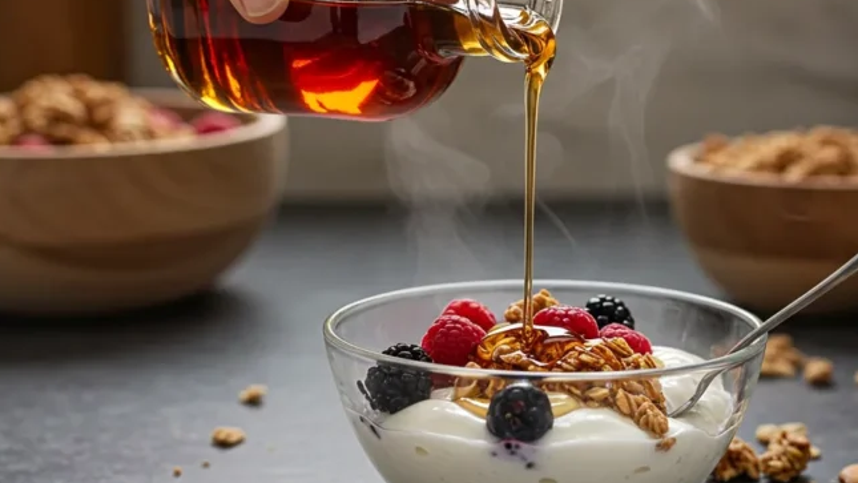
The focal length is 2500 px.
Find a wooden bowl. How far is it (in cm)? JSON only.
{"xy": [806, 233], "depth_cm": 105.5}
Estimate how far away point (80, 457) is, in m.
0.889
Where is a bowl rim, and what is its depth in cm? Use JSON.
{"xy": [544, 377], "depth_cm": 74.2}
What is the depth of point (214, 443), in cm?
90.5
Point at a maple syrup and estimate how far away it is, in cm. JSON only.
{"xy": [307, 53], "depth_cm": 79.7}
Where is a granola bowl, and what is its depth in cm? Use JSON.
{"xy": [546, 407], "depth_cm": 74.4}
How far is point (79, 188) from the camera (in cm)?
103.3
